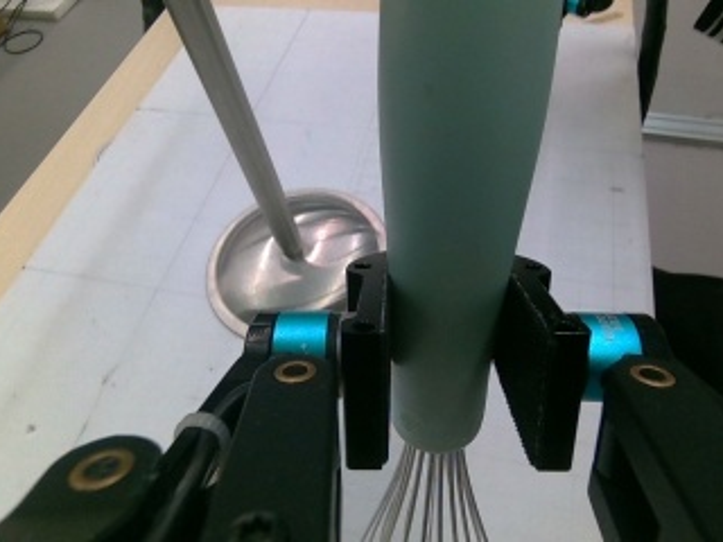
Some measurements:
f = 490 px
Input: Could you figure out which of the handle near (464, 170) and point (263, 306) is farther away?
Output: point (263, 306)
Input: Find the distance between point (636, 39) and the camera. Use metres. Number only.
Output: 0.506
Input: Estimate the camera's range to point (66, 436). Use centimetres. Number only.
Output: 34.1
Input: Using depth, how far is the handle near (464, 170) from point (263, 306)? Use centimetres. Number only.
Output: 31.6
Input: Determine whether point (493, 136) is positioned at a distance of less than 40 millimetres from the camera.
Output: No.
